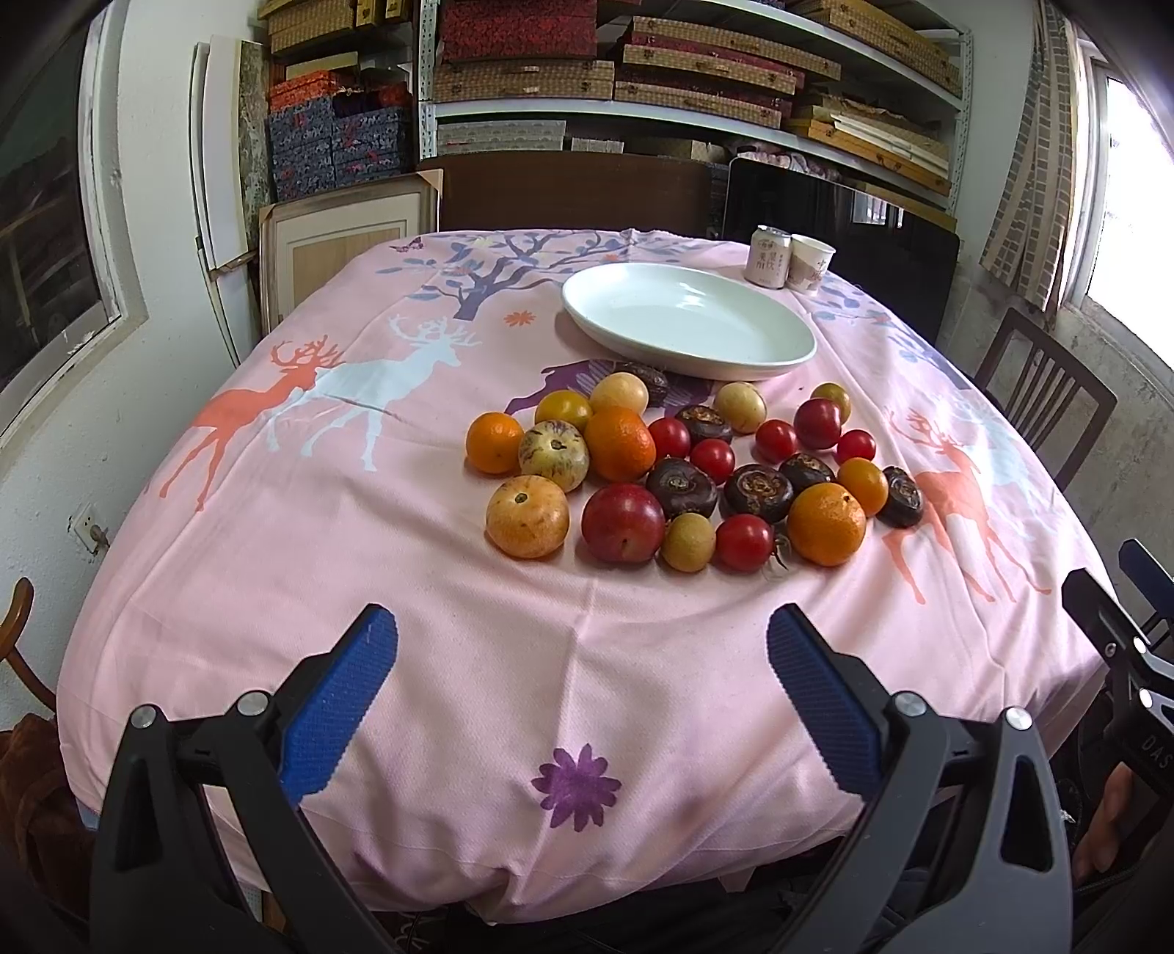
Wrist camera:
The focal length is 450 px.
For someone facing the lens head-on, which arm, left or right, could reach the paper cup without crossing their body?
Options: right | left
left
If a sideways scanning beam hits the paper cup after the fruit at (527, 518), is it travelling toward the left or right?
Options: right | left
right
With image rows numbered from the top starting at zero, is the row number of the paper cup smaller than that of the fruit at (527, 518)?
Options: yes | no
yes
